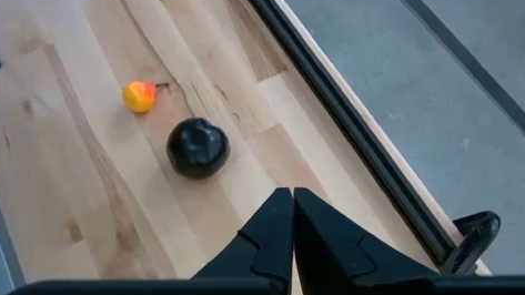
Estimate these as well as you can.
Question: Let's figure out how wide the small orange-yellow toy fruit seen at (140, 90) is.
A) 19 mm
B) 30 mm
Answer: B

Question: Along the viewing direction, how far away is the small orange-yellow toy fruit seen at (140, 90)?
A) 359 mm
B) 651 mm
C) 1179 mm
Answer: A

